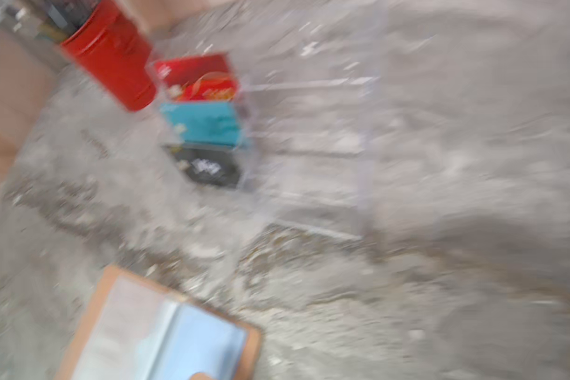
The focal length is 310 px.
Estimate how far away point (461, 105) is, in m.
0.237
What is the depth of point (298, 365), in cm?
22.1
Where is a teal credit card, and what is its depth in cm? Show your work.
Location: (204, 121)
Endpoints: (200, 101), (200, 143)
Size in pixels = 143 − 101 = 42 px
True size ≈ 4.0 cm
Distance = focal length × true size ÷ size in pixels = 310 × 4.0 ÷ 42 = 29.5 cm
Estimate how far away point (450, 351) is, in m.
0.183
